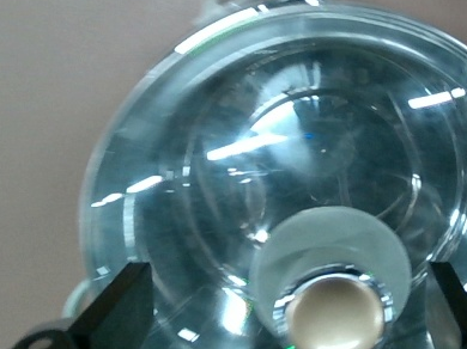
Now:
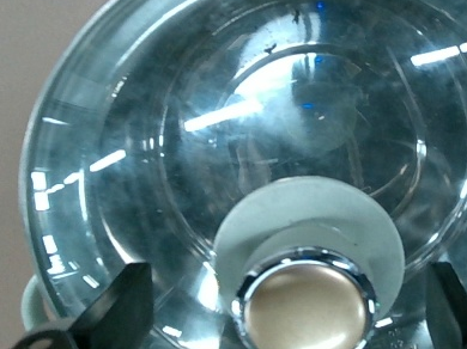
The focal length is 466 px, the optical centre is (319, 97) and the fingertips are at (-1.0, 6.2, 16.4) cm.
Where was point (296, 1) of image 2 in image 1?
[310, 53]
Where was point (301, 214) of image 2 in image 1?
[328, 237]
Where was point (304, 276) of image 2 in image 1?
[334, 287]
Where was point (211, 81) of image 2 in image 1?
[234, 118]
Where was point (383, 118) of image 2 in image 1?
[383, 154]
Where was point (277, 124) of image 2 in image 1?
[288, 156]
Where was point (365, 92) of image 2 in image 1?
[367, 130]
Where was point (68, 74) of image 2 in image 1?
[128, 116]
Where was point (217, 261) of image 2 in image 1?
[257, 275]
